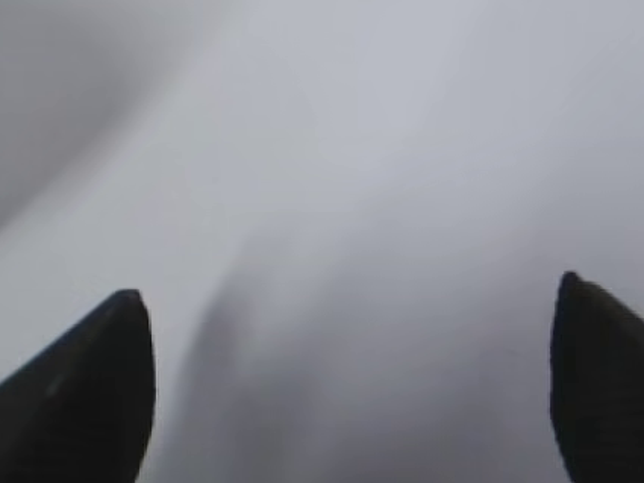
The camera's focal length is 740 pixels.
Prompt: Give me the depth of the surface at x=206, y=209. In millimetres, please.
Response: 167 mm

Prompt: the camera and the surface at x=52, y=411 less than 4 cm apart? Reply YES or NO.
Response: NO

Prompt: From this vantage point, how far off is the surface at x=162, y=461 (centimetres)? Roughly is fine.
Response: 14 cm

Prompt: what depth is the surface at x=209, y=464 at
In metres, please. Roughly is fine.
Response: 0.14 m

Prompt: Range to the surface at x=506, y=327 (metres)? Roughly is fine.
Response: 0.15 m

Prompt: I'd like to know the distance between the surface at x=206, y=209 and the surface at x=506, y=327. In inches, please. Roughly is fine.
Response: 3 in

